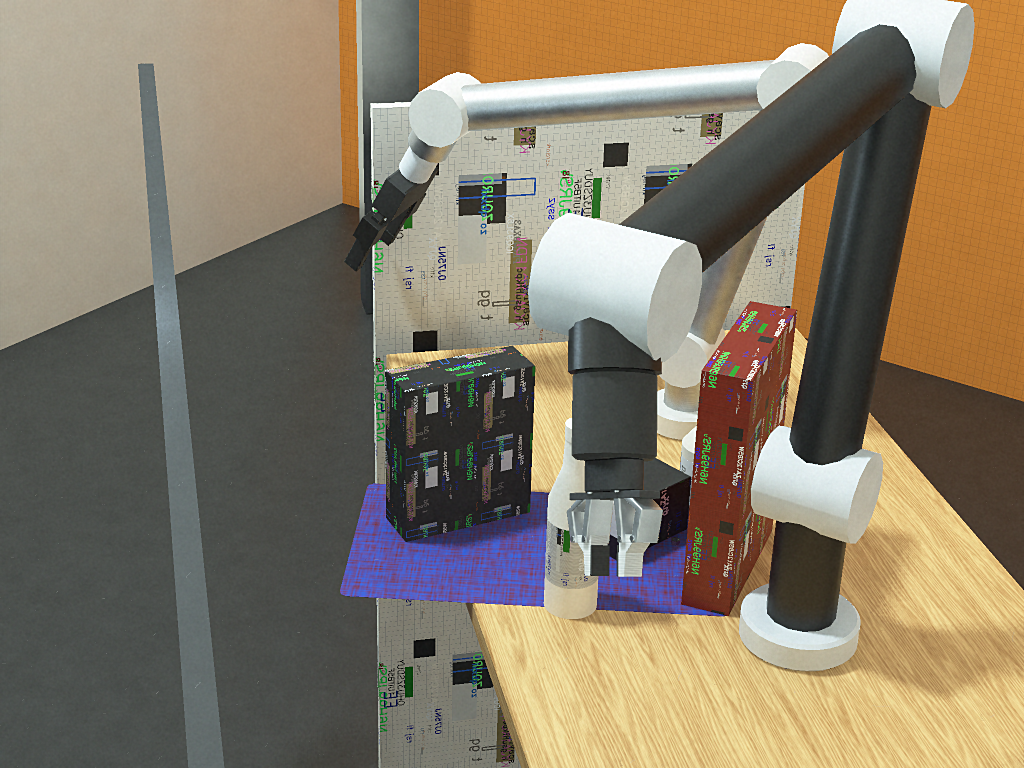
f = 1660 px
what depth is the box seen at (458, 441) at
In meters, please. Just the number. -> 1.95
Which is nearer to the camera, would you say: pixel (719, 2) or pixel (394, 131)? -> pixel (394, 131)
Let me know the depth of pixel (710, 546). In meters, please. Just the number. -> 1.83
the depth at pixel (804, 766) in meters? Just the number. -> 1.64
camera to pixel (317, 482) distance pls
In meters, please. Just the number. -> 3.78
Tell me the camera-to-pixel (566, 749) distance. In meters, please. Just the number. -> 1.65
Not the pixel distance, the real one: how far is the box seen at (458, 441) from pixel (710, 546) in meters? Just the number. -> 0.33
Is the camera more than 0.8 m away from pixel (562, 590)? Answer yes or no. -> Yes.
